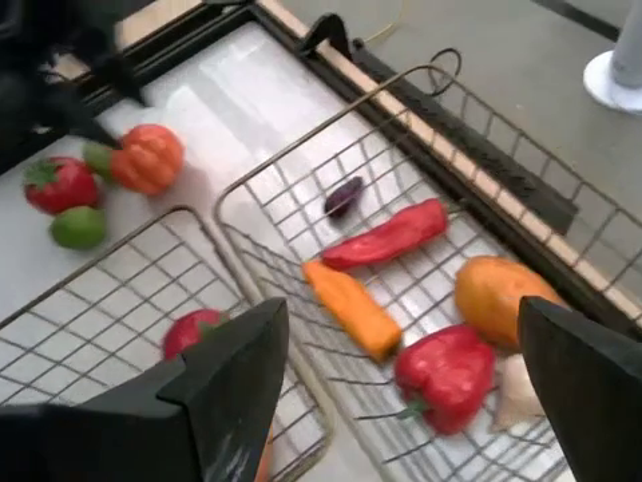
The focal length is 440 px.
Question: Let me check the distance from the red pepper at pixel (416, 225) to the carrot at pixel (372, 328). Answer in inches. A rough figure will do. Answer in a sentence.
Answer: I'd say 4 inches.

Question: Okay, and how long is the red pepper at pixel (416, 225), in inches? A rough figure will do. Answer in a sentence.
Answer: It measures roughly 5 inches.

